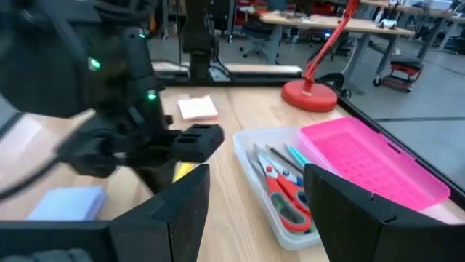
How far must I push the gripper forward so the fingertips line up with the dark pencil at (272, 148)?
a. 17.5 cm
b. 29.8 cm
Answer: b
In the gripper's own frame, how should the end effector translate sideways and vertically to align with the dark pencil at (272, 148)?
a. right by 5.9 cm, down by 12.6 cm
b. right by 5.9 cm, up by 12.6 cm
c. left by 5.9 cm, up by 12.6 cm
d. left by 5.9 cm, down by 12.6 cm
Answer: a
